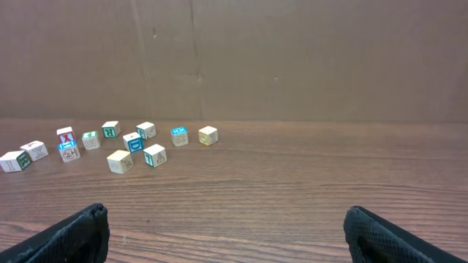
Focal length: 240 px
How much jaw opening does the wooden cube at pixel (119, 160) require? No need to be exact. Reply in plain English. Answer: That'd be about 0.04 m.
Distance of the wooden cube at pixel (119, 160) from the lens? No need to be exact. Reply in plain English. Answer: The wooden cube at pixel (119, 160) sits about 0.43 m away.
